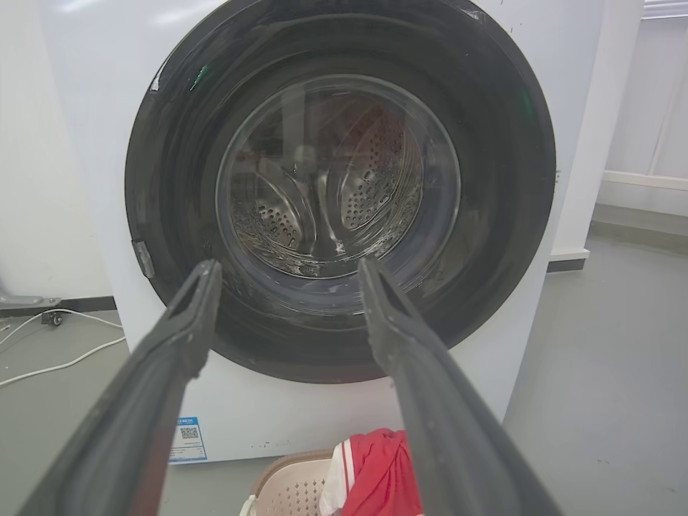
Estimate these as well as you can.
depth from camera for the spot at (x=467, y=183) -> 441 millimeters
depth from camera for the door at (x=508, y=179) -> 426 millimeters
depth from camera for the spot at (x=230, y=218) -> 445 millimeters
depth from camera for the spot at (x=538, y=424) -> 745 millimeters
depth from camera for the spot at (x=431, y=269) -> 494 millimeters
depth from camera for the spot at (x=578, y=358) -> 920 millimeters
